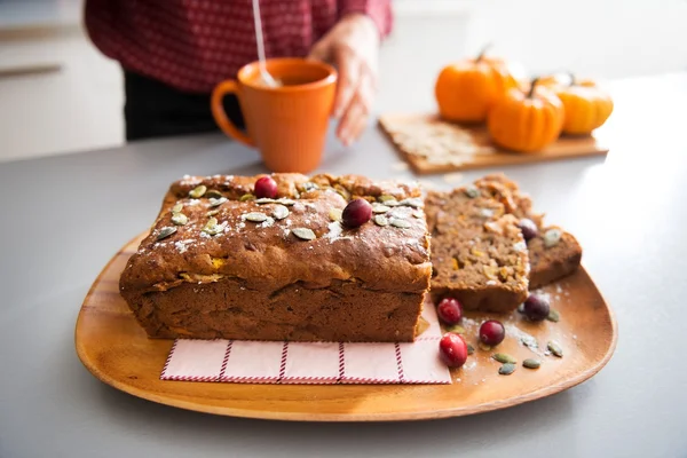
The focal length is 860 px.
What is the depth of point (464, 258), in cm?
73.0
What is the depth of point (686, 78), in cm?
111.4
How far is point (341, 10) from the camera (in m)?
1.000
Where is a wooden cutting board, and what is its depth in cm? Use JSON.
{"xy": [468, 145], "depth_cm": 95.4}
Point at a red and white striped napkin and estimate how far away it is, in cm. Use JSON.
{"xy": [312, 362], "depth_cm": 65.5}
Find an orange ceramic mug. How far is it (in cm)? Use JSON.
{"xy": [282, 111], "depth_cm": 84.6}
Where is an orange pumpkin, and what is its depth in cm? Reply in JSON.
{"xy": [527, 119], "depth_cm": 91.5}
